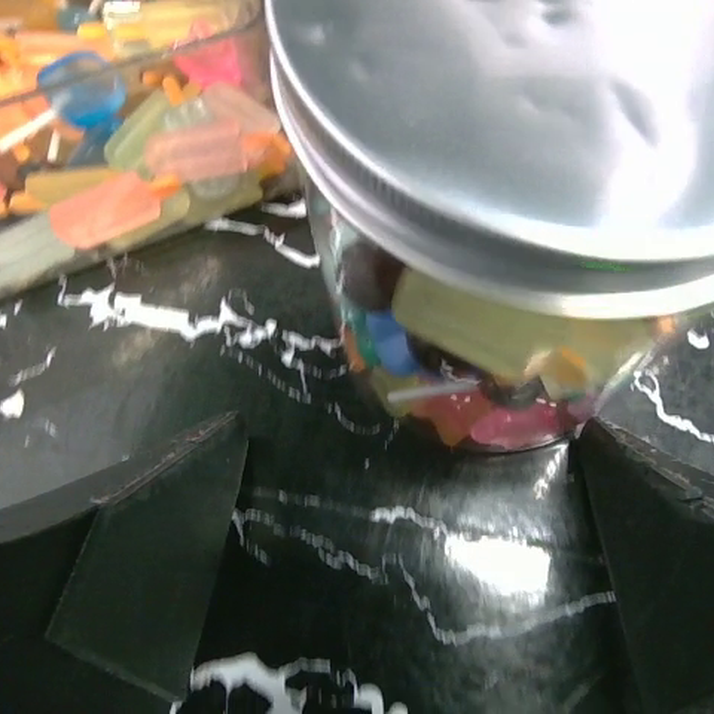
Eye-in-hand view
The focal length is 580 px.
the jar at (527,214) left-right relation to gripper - Right
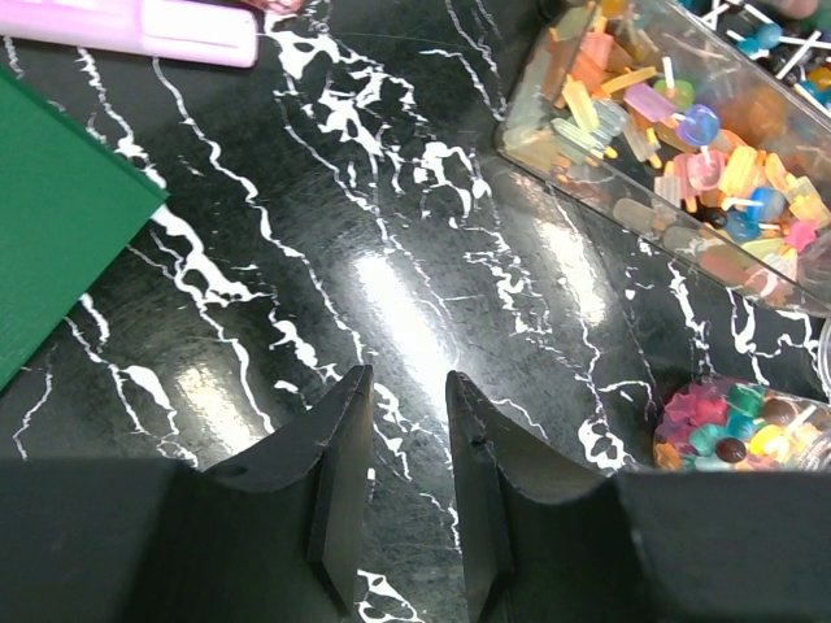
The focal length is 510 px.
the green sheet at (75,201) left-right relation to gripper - Left
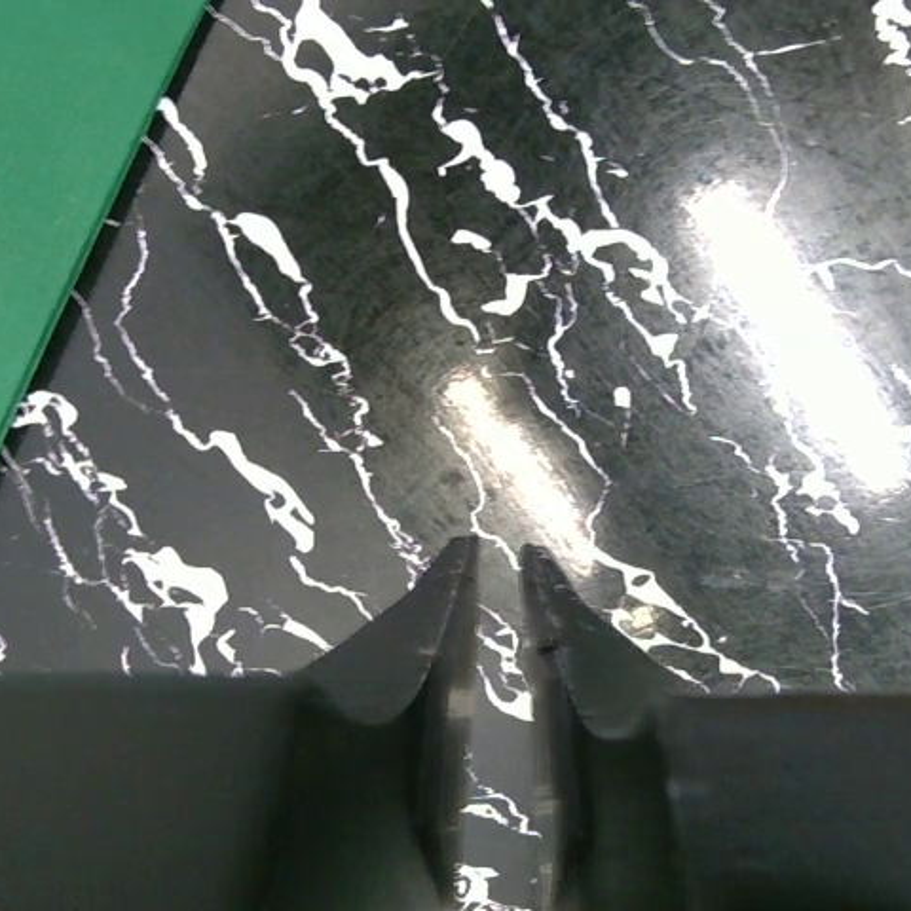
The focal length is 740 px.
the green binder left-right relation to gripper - Left
